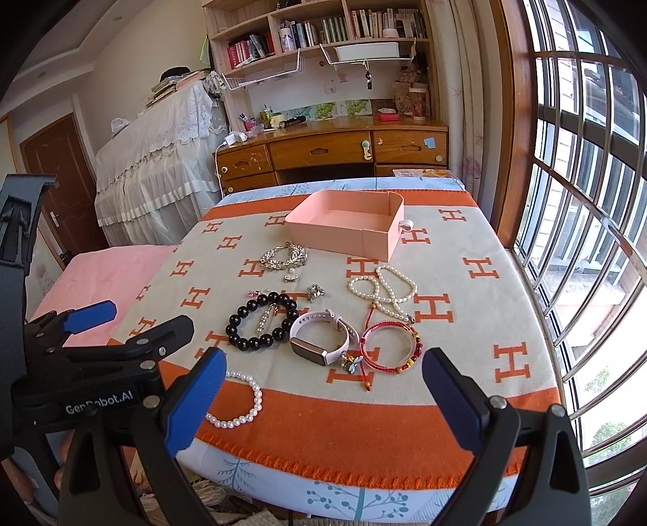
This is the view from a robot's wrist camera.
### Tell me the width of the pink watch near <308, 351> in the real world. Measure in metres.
Best guess: 0.06 metres.

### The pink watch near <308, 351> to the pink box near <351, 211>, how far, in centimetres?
About 31 centimetres, straight-line.

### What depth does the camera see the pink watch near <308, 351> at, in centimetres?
About 24 centimetres.

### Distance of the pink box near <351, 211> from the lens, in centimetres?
It's roughly 47 centimetres from the lens.

